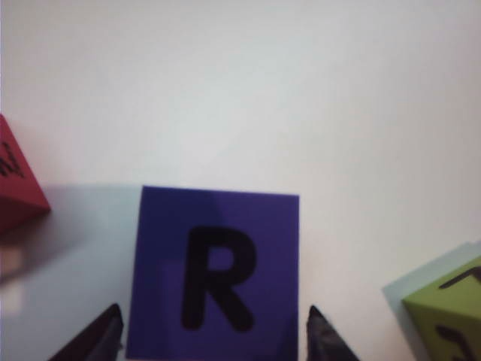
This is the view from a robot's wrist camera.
Query: If paint floods the photo upward from the bottom, does the red block at (x=24, y=202) stay clear of it longer than the lime green block at (x=445, y=308)?
Result: yes
Query: If the robot pushed the red block at (x=24, y=202) sideways toward the lime green block at (x=445, y=308), would it push to the left or right, as seen by the camera?
Result: right
Query: If someone pokes the left side of the red block at (x=24, y=202) from the camera's perspective, does it slide closer or farther with respect to the purple block at (x=244, y=233)?
Result: closer
Query: Which direction, right or left, should a viewer glance to move from the purple block at (x=244, y=233) over to the lime green block at (x=445, y=308) in this picture?
Result: right
